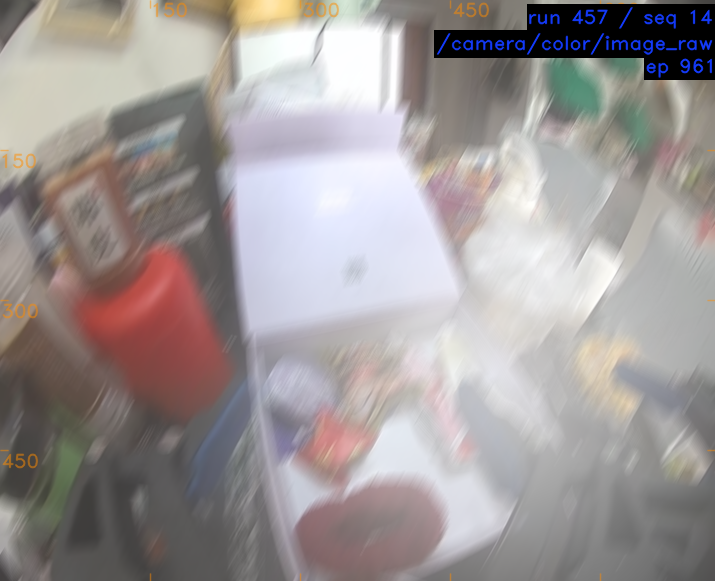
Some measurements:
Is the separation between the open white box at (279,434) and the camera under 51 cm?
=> Yes
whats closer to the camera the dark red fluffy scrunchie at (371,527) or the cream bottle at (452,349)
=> dark red fluffy scrunchie
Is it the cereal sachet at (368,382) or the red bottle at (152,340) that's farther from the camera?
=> cereal sachet
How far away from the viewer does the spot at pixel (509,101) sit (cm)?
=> 154.9
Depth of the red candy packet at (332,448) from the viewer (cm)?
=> 19.1
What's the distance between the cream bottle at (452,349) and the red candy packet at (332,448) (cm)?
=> 14.9
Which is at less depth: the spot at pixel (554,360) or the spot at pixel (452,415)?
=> spot at pixel (452,415)
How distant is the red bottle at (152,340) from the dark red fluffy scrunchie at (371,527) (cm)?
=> 19.2
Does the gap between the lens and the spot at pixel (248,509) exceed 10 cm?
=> Yes
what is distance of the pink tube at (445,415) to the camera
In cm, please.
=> 22.7
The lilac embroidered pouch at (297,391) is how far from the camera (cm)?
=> 22.4
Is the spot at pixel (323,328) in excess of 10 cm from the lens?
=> Yes
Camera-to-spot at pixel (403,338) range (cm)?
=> 30.5
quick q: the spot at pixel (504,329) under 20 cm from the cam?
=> No
